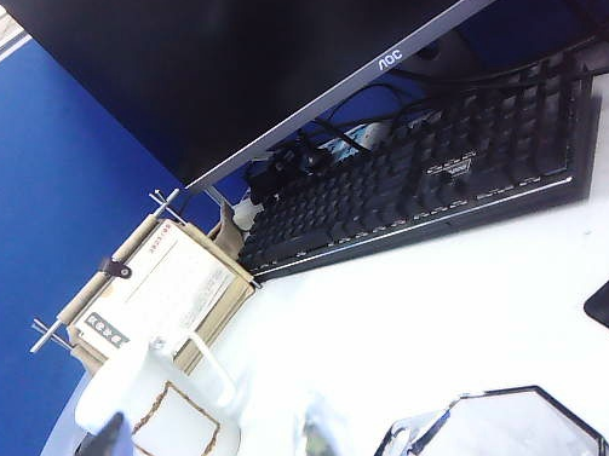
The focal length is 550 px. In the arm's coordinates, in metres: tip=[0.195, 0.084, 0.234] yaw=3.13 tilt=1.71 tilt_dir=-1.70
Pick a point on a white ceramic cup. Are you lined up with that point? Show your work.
White ceramic cup: at (166, 416)
Where the gripper would land if lowered straight down: below the image
Offset right in the image ≈ -0.214 m
Offset up in the image ≈ 0.268 m
Image right, in the arm's axes = (cos(yaw), sin(yaw)) = (cos(3.13), sin(3.13)) = (-1.000, 0.012)
Image up, in the arm's axes = (-sin(yaw), cos(yaw)) = (-0.012, -1.000)
Move = offset right × image right + offset up × image up = -0.214 × (-1.000, 0.012) + 0.268 × (-0.012, -1.000) = (0.211, -0.271) m
Goal = tip + move = (0.195, 0.084) + (0.211, -0.271) = (0.406, -0.187) m
Length of the move = √(0.211² + (-0.271)²) = 0.343 m
Lined up (within 0.02 m)? 0.343 ≥ 0.02, so no
